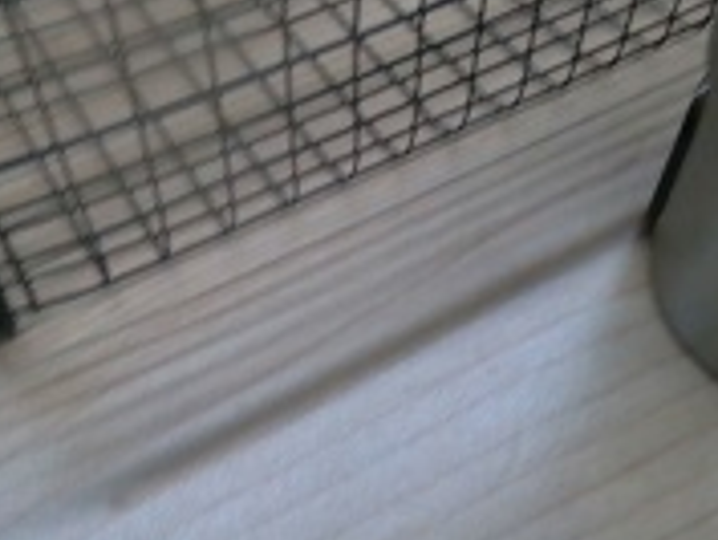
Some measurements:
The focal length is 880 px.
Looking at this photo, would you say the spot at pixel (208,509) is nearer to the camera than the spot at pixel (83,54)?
yes
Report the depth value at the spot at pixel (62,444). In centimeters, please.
14.6
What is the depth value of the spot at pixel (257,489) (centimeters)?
14.2
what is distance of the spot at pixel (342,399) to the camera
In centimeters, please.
15.2
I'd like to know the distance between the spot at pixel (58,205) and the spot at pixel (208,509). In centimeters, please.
7.3
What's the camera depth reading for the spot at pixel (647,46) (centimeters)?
20.5
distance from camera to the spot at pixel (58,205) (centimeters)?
17.6
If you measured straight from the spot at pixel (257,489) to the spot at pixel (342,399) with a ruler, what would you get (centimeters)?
2.2
